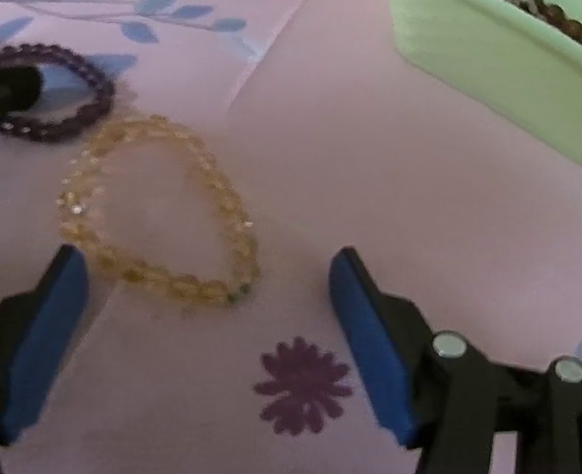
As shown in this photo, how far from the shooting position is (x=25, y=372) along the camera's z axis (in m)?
0.071

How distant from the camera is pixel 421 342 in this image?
0.288 feet

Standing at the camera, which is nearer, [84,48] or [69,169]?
[69,169]

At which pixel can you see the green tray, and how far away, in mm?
(528,41), 142 mm

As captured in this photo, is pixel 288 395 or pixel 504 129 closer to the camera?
pixel 288 395

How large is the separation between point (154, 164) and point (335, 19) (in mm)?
124

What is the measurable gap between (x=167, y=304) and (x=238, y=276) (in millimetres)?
22

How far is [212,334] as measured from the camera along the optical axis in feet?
0.387

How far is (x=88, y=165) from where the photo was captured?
0.135 metres

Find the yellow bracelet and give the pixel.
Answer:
[161,200]

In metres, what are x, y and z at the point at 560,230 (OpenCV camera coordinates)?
(0.109, 0.003, 0.156)

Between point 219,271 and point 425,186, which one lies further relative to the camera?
point 425,186

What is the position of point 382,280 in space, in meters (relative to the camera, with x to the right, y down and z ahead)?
(0.028, 0.014, 0.134)

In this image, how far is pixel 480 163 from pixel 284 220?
0.086 metres

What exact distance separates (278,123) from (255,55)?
4.1 cm

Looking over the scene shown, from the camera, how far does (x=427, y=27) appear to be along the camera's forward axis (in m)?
0.169

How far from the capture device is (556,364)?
80 mm

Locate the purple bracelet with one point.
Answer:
(64, 95)

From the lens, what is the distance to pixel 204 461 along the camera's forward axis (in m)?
0.102

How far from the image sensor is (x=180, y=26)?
0.180 metres
